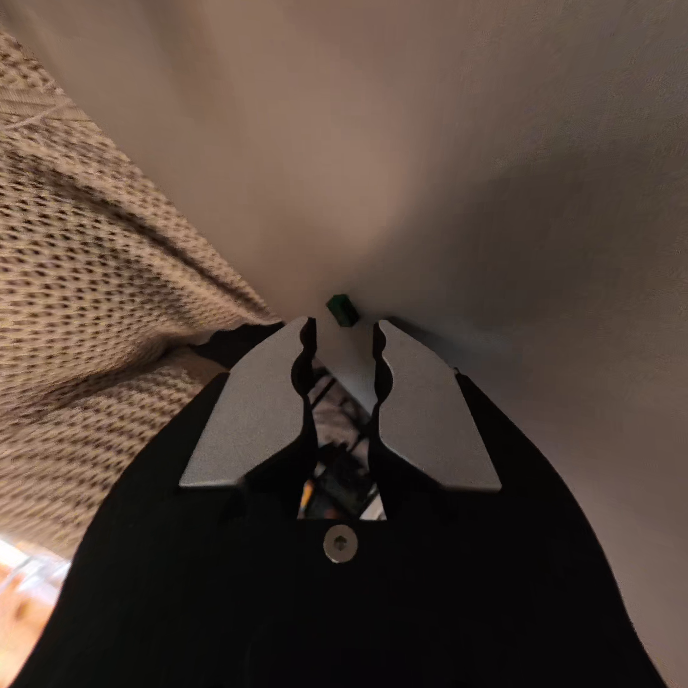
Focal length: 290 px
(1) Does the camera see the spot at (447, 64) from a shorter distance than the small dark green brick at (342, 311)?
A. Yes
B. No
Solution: A
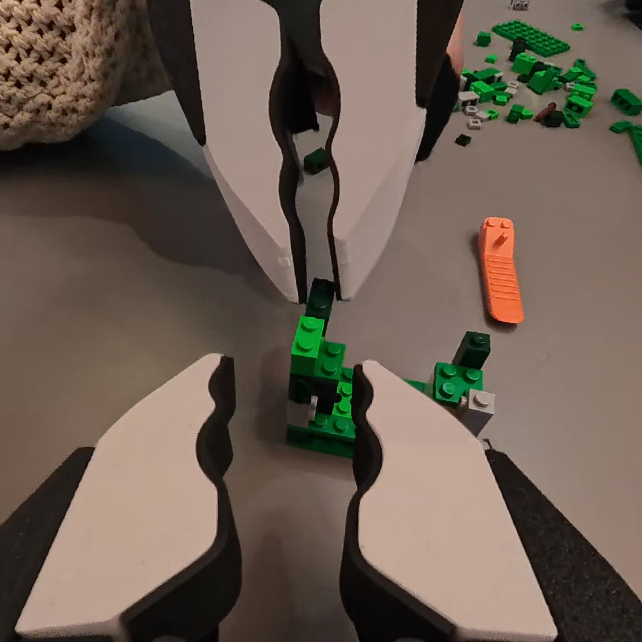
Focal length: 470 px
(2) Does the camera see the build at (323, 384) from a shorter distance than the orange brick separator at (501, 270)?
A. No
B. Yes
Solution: B
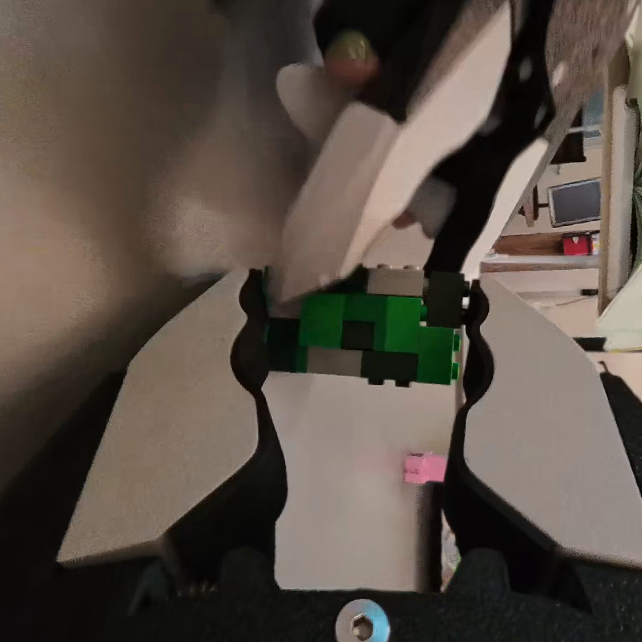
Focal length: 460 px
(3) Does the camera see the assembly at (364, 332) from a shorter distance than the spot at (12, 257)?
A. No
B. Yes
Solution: A
